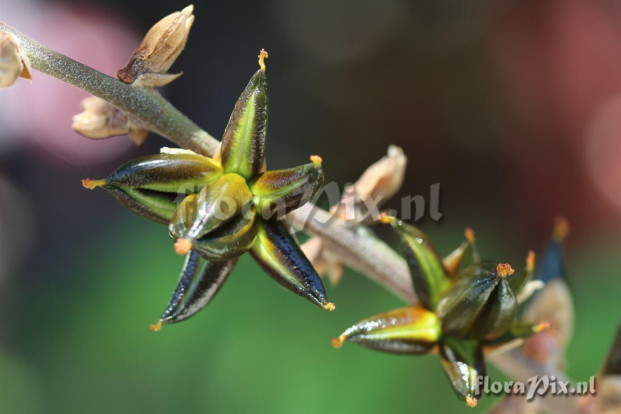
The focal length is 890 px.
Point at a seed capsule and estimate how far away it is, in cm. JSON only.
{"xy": [158, 183], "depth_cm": 8.6}
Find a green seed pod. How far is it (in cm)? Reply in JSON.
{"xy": [246, 129], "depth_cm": 8.5}
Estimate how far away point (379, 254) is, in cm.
10.3
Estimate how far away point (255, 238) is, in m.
0.09
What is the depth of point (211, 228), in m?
0.08
